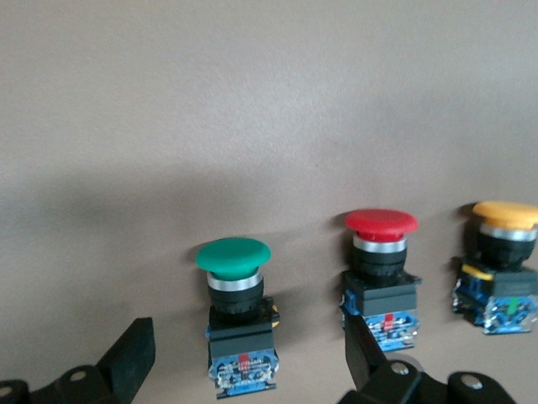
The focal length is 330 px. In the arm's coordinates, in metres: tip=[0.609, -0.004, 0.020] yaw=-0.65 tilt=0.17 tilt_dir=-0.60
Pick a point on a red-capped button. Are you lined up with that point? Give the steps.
Red-capped button: pixel (382, 274)
Going straight down, the gripper lands at: (249, 321)
Error right in the image ≈ 0.072 m
Error up in the image ≈ 0.019 m
Image right, in the arm's axes = (cos(yaw), sin(yaw)) = (cos(-0.65), sin(-0.65)) = (0.796, -0.605)
Image up, in the arm's axes = (-sin(yaw), cos(yaw)) = (0.605, 0.796)
Move = error right · image right + error up · image up = 0.072 · (0.796, -0.605) + 0.019 · (0.605, 0.796) = (0.069, -0.028) m
New position = tip + move = (0.609, -0.004) + (0.069, -0.028) = (0.678, -0.032) m
Length of the move = √(0.069² + (-0.028)²) = 0.074 m
Lined up (within 0.02 m)? 0.074 ≥ 0.02, so no
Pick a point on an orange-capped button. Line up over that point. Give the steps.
Orange-capped button: pixel (502, 265)
Going straight down, the gripper lands at: (249, 321)
Error right in the image ≈ 0.152 m
Error up in the image ≈ 0.018 m
Image right, in the arm's axes = (cos(yaw), sin(yaw)) = (cos(-0.65), sin(-0.65)) = (0.796, -0.605)
Image up, in the arm's axes = (-sin(yaw), cos(yaw)) = (0.605, 0.796)
Move = error right · image right + error up · image up = 0.152 · (0.796, -0.605) + 0.018 · (0.605, 0.796) = (0.132, -0.078) m
New position = tip + move = (0.609, -0.004) + (0.132, -0.078) = (0.741, -0.082) m
Length of the move = √(0.132² + (-0.078)²) = 0.153 m
Lined up before moving (within 0.02 m)? 0.153 ≥ 0.02, so no
